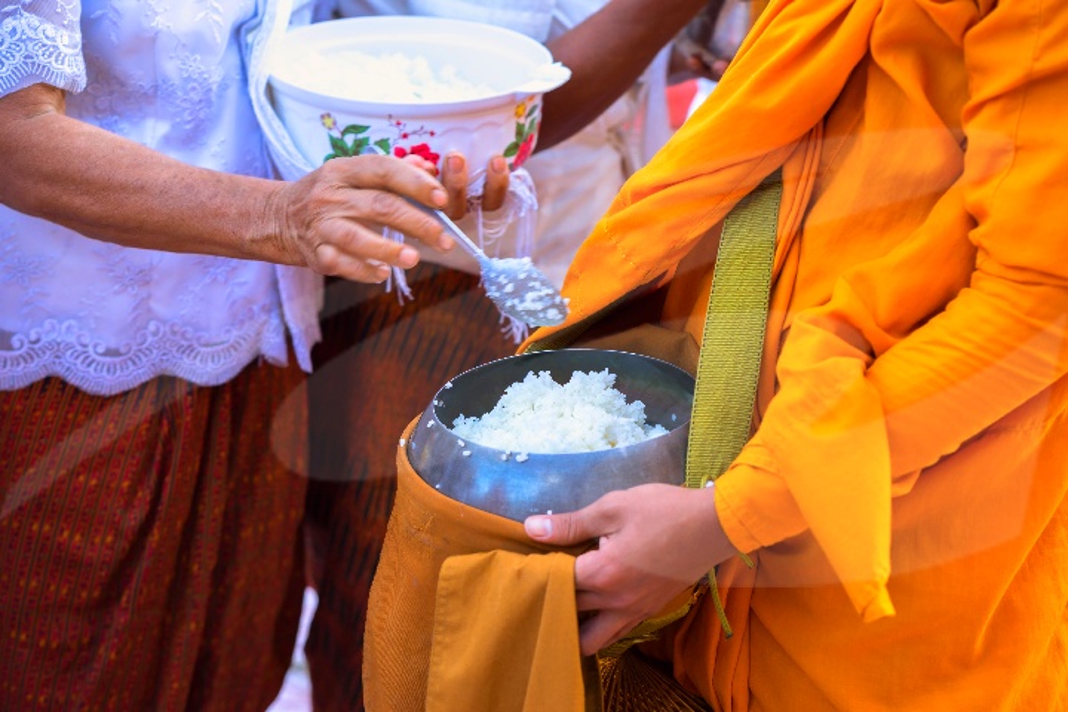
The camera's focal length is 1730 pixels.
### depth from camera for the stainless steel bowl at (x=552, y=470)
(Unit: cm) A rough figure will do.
About 122 centimetres from the camera.

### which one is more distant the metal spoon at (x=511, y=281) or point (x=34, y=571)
Point (x=34, y=571) lies farther out.

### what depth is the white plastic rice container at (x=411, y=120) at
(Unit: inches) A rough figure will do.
Somewhere near 59 inches.

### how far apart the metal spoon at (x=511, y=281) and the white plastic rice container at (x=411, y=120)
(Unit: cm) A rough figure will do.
Estimated: 23 centimetres.

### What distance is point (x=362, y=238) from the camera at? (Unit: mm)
About 1384 millimetres.

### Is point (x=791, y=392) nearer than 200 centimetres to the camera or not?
Yes.

